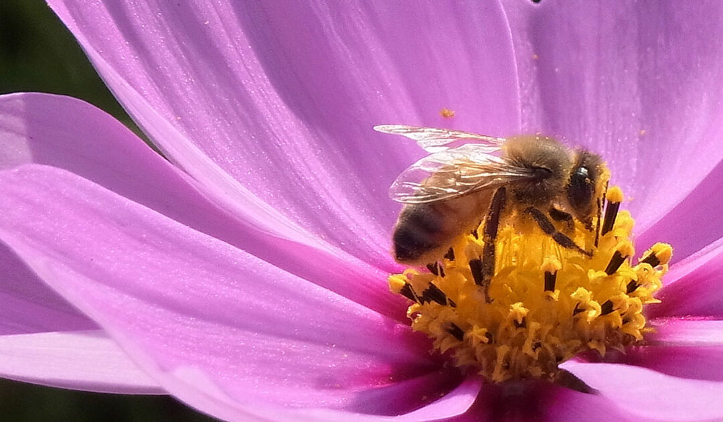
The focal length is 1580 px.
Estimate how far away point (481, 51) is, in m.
0.095
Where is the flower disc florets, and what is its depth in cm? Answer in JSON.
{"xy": [536, 296], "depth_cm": 8.4}
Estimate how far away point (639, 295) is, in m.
0.086
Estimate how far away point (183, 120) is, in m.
0.088
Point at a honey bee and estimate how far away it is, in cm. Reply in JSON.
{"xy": [489, 189], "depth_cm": 8.3}
